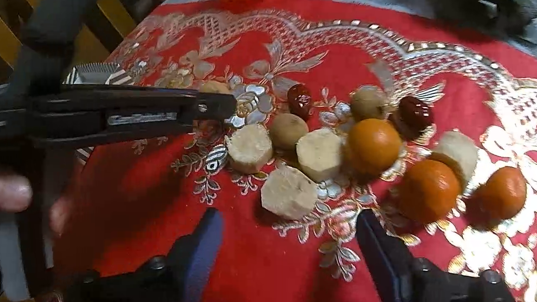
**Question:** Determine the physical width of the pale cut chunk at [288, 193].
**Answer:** About 3.3 centimeters, judging by the image.

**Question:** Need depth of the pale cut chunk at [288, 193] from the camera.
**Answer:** Approximately 14.3 centimeters.

